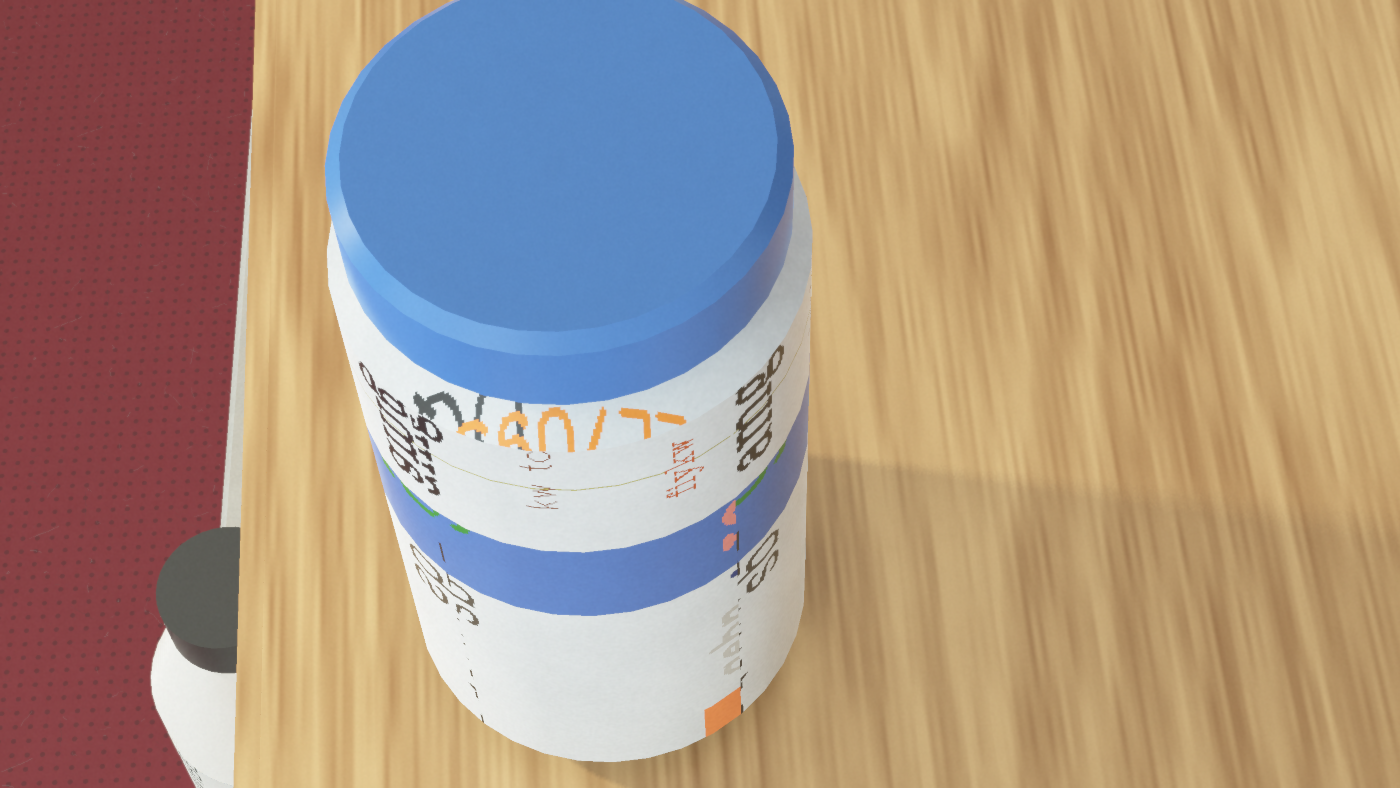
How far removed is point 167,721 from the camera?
587mm

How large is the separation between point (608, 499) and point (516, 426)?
1.8 centimetres

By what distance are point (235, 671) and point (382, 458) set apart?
9.46 inches

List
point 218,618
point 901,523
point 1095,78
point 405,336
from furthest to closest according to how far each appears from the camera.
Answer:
1. point 218,618
2. point 1095,78
3. point 901,523
4. point 405,336

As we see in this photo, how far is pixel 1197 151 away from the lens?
1.476 ft

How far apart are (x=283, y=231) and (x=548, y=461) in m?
0.154

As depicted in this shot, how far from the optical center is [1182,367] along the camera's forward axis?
0.427 meters

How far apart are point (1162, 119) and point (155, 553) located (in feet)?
4.495

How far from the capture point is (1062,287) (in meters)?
0.436

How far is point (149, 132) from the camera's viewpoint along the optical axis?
1922 mm

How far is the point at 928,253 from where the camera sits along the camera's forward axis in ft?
1.444

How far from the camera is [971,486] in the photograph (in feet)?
1.365

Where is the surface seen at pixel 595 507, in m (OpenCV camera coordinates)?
(-0.013, 0.014, 0.317)

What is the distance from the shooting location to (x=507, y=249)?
0.971ft

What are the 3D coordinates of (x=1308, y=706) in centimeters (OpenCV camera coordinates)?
(9.5, 4.9, 39.5)

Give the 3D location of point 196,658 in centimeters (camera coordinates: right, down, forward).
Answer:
(-11.1, 5.8, 55.9)

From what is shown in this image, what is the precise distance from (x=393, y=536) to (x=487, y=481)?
0.338 ft

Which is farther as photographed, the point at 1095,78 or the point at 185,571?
the point at 185,571

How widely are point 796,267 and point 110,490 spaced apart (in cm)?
150.9

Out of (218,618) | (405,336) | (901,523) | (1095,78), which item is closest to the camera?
(405,336)

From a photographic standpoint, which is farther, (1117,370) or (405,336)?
(1117,370)

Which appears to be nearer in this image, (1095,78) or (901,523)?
(901,523)

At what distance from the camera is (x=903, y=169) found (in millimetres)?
449
